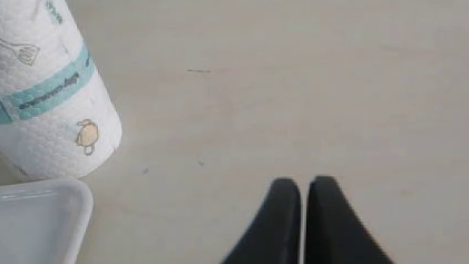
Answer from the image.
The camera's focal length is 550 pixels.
hmm, the white tray at column 18, row 233... left of my hand or right?
left
Which side would I find the paper towel roll at column 26, row 74 on relative to my fingers, left or right?
left
How far do you have to raise or lower the gripper, in its own frame, to point straight at the white tray at column 18, row 233?
15.5 centimetres down
Along the line the hand is pointing, how far ahead of the fingertips does the white tray at column 18, row 233 lie?
20.3 centimetres
How far to go forward till I'm level with the paper towel roll at column 26, row 74?
21.9 centimetres
